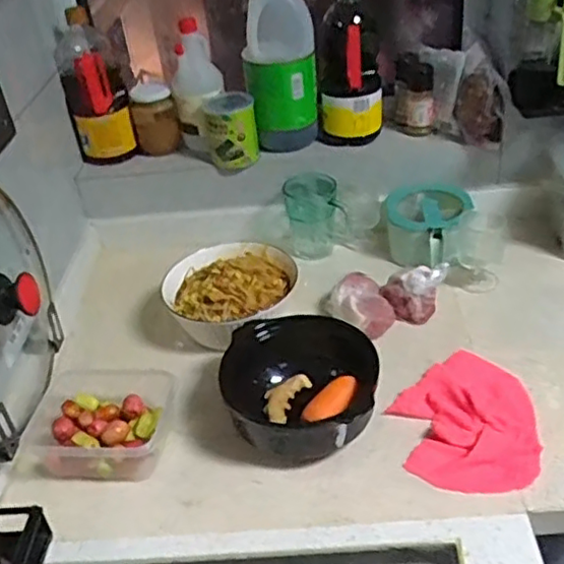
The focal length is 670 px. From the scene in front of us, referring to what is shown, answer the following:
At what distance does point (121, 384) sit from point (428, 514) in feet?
1.343

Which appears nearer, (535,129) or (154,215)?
(535,129)

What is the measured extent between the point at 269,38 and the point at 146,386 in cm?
55.4

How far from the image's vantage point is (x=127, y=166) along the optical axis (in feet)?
3.659

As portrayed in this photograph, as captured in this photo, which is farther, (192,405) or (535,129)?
(535,129)

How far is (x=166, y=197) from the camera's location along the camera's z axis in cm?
112.1

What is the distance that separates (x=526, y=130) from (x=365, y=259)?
1.036 feet

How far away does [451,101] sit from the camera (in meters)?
1.051

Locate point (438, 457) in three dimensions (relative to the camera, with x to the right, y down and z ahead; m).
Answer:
(0.176, 0.198, 0.749)

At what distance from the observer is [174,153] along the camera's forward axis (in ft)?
3.694

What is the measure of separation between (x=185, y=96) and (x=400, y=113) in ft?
1.144

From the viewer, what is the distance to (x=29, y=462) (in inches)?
31.03

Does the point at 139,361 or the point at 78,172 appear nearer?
the point at 139,361

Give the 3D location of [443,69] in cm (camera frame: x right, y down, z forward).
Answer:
(25.0, -32.8, 103.2)

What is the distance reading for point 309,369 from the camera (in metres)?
0.839

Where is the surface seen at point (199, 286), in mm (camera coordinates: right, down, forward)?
(-112, 6, 913)

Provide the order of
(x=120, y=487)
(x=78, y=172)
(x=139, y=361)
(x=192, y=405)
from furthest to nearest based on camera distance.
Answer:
(x=78, y=172) > (x=139, y=361) > (x=192, y=405) > (x=120, y=487)

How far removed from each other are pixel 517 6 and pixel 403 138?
301 millimetres

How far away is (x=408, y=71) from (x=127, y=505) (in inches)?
29.64

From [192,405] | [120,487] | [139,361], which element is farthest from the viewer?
[139,361]

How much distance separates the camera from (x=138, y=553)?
27.75 inches

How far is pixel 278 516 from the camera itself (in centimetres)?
72.4

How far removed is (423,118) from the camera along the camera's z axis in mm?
1073
